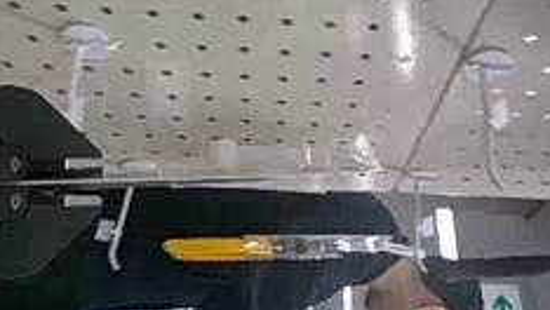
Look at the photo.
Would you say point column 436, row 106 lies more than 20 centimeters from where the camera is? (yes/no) yes
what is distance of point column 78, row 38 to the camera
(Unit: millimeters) about 360 millimeters
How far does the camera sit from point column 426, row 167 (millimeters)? about 500 millimeters
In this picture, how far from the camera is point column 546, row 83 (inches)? about 15.0 inches
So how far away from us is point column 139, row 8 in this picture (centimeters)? about 33.8 centimeters
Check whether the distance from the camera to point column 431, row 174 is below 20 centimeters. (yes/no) no
